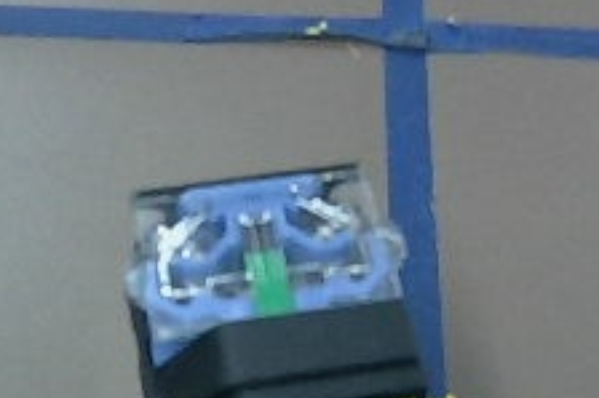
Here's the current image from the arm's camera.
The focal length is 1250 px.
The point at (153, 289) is 71 millimetres above the table.
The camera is 201 millimetres above the table.
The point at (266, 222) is 71 millimetres above the table.
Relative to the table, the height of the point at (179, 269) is 70 millimetres.
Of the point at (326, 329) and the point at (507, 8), the point at (326, 329) is higher.
